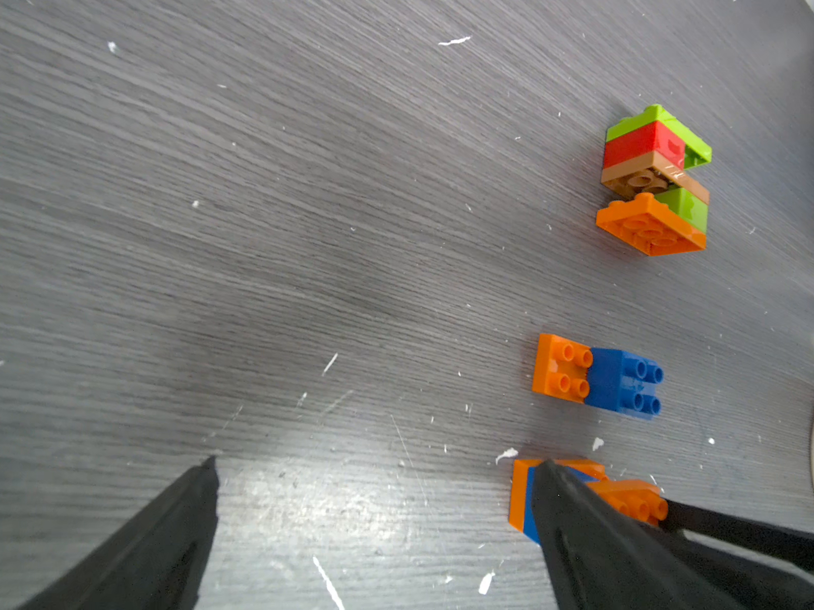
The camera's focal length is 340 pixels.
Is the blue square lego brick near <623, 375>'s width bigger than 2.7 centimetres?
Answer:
yes
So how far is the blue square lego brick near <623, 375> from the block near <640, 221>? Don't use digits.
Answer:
ten centimetres
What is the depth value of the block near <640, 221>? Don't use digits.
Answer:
twenty-two centimetres
